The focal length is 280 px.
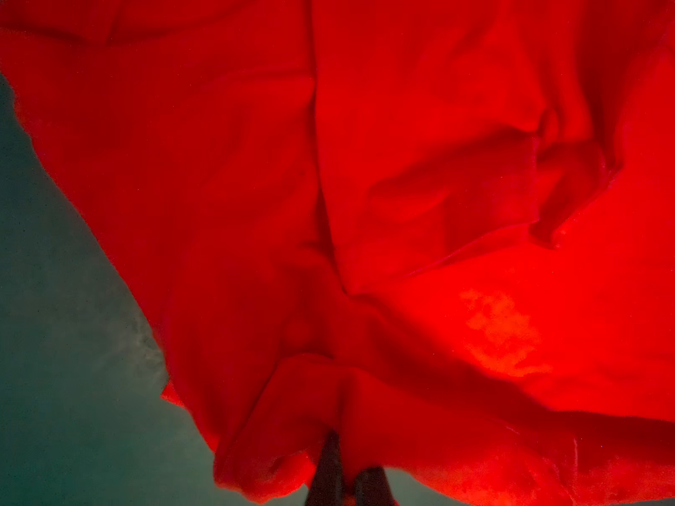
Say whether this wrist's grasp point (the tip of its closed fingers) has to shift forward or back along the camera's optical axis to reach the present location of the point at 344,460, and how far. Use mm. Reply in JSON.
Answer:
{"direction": "back", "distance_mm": 19}

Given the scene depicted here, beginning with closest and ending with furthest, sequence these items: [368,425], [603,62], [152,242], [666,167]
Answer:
[368,425] < [152,242] < [603,62] < [666,167]

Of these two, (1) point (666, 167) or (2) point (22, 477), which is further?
(1) point (666, 167)

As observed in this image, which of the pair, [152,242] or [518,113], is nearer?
[152,242]

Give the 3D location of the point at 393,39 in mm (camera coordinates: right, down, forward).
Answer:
(23, -81, 116)

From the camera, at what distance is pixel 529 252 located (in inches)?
5.85

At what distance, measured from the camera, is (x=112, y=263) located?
0.106 meters

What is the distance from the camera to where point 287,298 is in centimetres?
12.4

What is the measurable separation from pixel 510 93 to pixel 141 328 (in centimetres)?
19.1

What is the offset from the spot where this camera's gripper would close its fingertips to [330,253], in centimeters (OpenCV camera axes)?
(-0.5, -5.3, 3.1)

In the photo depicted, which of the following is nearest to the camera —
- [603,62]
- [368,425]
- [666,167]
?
[368,425]

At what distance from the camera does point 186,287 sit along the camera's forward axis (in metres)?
0.112

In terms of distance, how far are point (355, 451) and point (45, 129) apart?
5.20 inches

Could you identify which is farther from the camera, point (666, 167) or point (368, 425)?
point (666, 167)

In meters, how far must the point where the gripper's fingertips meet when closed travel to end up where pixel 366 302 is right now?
0.052

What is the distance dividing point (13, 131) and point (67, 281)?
52mm

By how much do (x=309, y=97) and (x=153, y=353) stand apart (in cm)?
12.1

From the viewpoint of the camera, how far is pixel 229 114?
0.109 metres

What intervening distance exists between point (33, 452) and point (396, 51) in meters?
0.218

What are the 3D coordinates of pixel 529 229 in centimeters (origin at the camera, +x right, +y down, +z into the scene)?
(9.7, -1.1, 14.1)

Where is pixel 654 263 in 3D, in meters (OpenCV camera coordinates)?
(0.197, 0.006, 0.169)

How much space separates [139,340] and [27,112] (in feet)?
0.272

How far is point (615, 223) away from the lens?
15.8 cm

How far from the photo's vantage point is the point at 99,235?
0.104 m

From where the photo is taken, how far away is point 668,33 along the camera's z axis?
125 mm

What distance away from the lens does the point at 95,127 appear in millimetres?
98

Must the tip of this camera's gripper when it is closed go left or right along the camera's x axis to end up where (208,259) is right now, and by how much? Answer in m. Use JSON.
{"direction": "left", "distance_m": 0.053}
